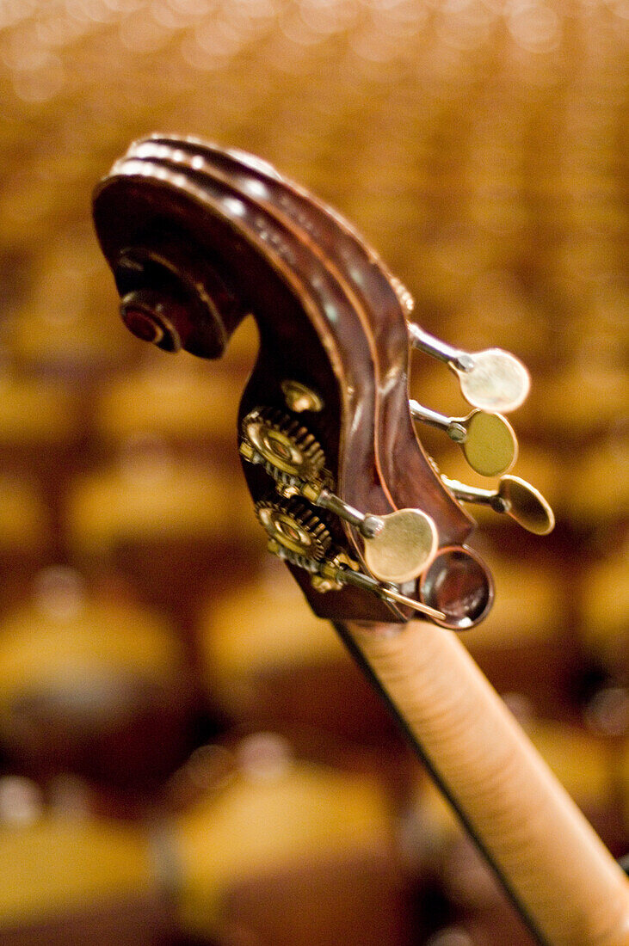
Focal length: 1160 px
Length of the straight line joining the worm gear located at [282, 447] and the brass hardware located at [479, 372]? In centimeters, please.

Around 12.0 cm.

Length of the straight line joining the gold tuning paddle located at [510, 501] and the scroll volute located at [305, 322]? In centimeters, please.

Around 16.6 cm.

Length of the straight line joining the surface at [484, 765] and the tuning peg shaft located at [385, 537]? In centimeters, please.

Around 19.1 cm.

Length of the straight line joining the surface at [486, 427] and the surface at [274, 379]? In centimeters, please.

Around 12.0 cm.

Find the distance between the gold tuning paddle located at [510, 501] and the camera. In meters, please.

Its depth is about 0.638 m.

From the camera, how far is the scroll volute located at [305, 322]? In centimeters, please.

About 55.1 cm from the camera.

